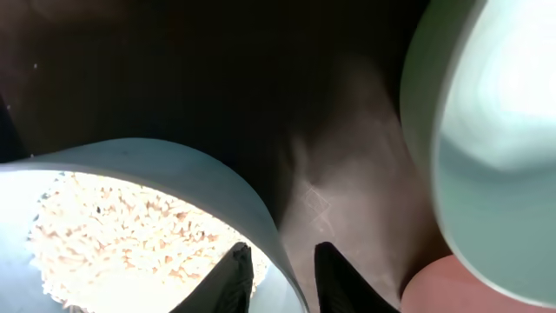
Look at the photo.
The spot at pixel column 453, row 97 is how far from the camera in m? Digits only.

0.095

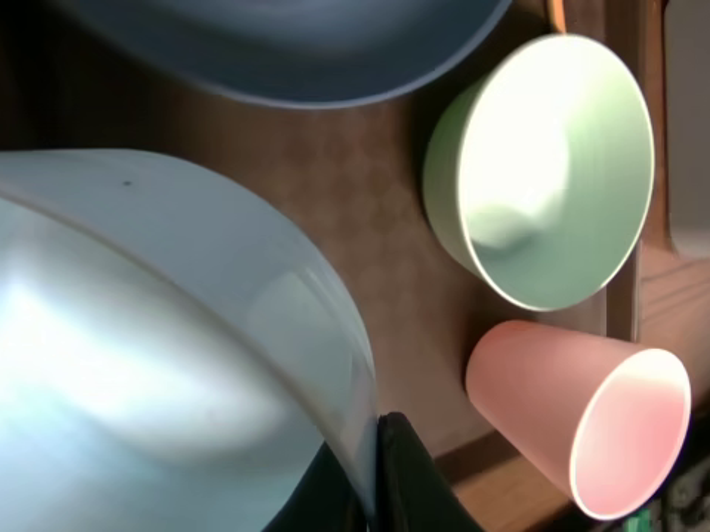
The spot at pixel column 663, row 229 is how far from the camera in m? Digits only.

0.320

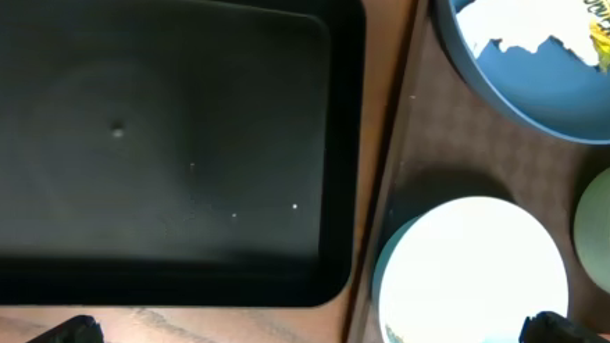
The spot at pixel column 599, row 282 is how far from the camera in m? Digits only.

0.309

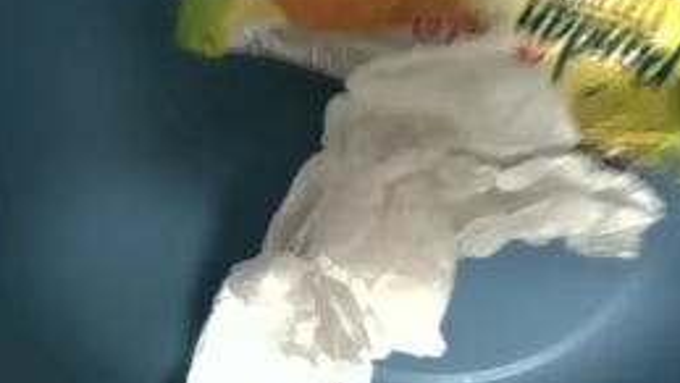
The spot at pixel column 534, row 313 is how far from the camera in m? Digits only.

0.204

